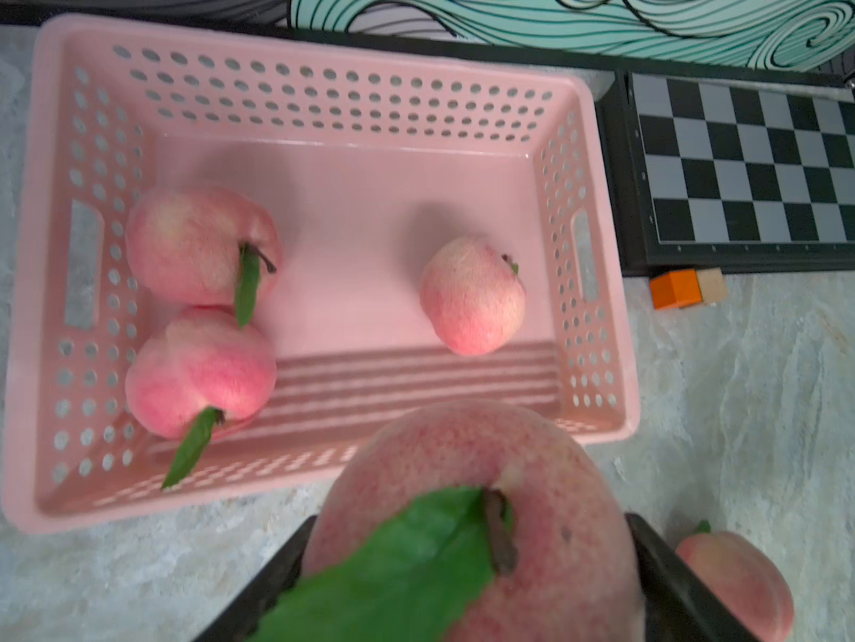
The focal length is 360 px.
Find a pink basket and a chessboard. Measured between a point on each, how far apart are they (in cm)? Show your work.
Pink basket: at (319, 53), depth ≈ 23.5 cm
Chessboard: at (759, 166), depth ≈ 36.5 cm
Offset in the image plane ≈ 39.3 cm
Depth offset = 36.5 − 23.5 = 13.0 cm
Straight-line distance = √(offset in the image plane² + depth offset²) = √(39.3² + 13.0²) = 41.4 cm
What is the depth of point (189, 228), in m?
0.198
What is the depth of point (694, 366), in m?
0.357
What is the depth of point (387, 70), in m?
0.252
